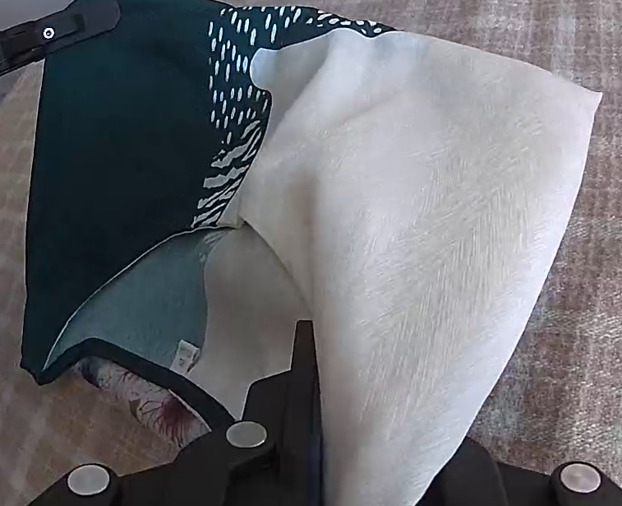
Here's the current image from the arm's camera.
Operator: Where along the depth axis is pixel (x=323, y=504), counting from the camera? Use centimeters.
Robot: 7.5 cm
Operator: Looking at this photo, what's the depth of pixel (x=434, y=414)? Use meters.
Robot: 0.082 m
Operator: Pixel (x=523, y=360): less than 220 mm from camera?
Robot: yes
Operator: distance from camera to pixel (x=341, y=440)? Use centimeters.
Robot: 8.3 cm
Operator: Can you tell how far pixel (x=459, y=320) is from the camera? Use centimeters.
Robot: 9.2 cm
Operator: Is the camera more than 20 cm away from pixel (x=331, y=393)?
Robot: no
